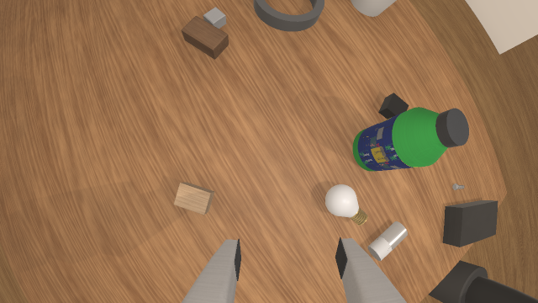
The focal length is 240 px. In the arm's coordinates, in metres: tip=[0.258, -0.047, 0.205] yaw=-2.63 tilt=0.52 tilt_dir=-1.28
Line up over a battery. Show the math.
Battery: pixel (387, 241)
Spot straight below the gripper: (266, 215)
Gap right in the picture ≈ 0.148 m
Gap up in the picture ≈ -0.037 m
Picture right, in the arm's axes = (cos(yaw), sin(yaw)) = (cos(-2.63), sin(-2.63)) = (-0.872, -0.490)
Picture up, in the arm's axes = (-sin(yaw), cos(yaw)) = (0.490, -0.872)
Move = gap right × picture right + gap up × picture up = 0.148 × (-0.872, -0.490) + (-0.037) × (0.490, -0.872) = (-0.147, -0.040) m
Goal = tip + move = (0.258, -0.047) + (-0.147, -0.040) = (0.111, -0.087) m
Length of the move = √((-0.147)² + (-0.040)²) = 0.152 m
Lined up already (within 0.02 m)? 0.152 ≥ 0.02, so no
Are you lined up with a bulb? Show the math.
Bulb: pixel (345, 204)
Spot straight below the gripper: (266, 215)
Gap right in the picture ≈ 0.081 m
Gap up in the picture ≈ 0.014 m
Picture right, in the arm's axes = (cos(yaw), sin(yaw)) = (cos(-2.63), sin(-2.63)) = (-0.872, -0.490)
Picture up, in the arm's axes = (-sin(yaw), cos(yaw)) = (0.490, -0.872)
Move = gap right × picture right + gap up × picture up = 0.081 × (-0.872, -0.490) + 0.014 × (0.490, -0.872) = (-0.064, -0.052) m
Goal = tip + move = (0.258, -0.047) + (-0.064, -0.052) = (0.194, -0.099) m
Length of the move = √((-0.064)² + (-0.052)²) = 0.082 m
Lined up (within 0.02 m)? 0.082 ≥ 0.02, so no
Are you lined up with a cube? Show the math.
Cube: pixel (215, 18)
Spot straight below the gripper: (266, 215)
Gap right in the picture ≈ -0.067 m
Gap up in the picture ≈ 0.241 m
Picture right, in the arm's axes = (cos(yaw), sin(yaw)) = (cos(-2.63), sin(-2.63)) = (-0.872, -0.490)
Picture up, in the arm's axes = (-sin(yaw), cos(yaw)) = (0.490, -0.872)
Move = gap right × picture right + gap up × picture up = -0.067 × (-0.872, -0.490) + 0.241 × (0.490, -0.872) = (0.177, -0.177) m
Goal = tip + move = (0.258, -0.047) + (0.177, -0.177) = (0.435, -0.224) m
Length of the move = √(0.177² + (-0.177)²) = 0.250 m
Lined up (within 0.02 m)? 0.250 ≥ 0.02, so no
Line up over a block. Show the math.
Block: pixel (194, 198)
Spot straight below the gripper: (266, 215)
Gap right in the picture ≈ -0.075 m
Gap up in the picture ≈ 0.022 m
Picture right, in the arm's axes = (cos(yaw), sin(yaw)) = (cos(-2.63), sin(-2.63)) = (-0.872, -0.490)
Picture up, in the arm's axes = (-sin(yaw), cos(yaw)) = (0.490, -0.872)
Move = gap right × picture right + gap up × picture up = -0.075 × (-0.872, -0.490) + 0.022 × (0.490, -0.872) = (0.076, 0.018) m
Goal = tip + move = (0.258, -0.047) + (0.076, 0.018) = (0.334, -0.029) m
Length of the move = √(0.076² + 0.018²) = 0.078 m
Lined up already (within 0.02 m)? 0.078 ≥ 0.02, so no
